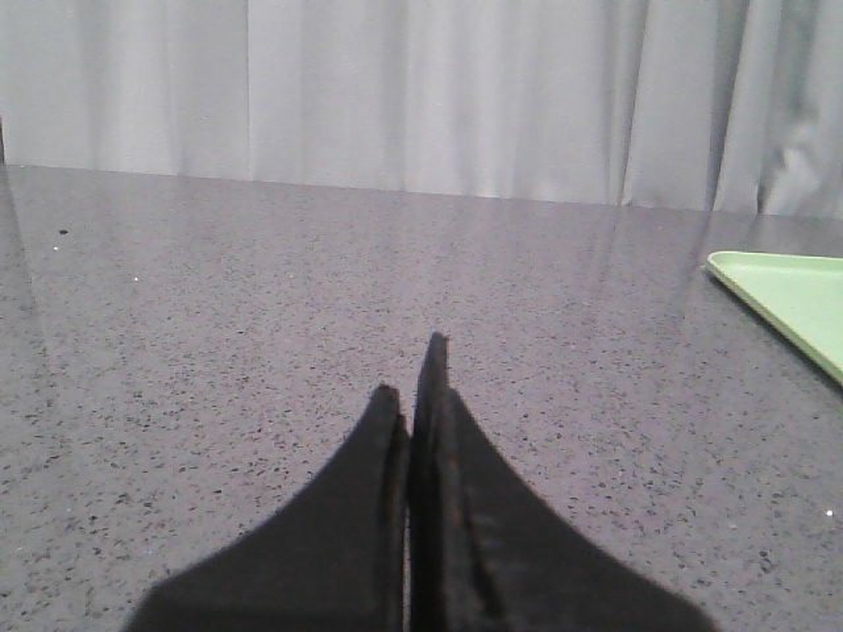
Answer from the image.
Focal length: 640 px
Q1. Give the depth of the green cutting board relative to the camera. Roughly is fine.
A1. 487 mm

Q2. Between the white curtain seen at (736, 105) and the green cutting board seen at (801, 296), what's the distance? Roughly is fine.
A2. 315 mm

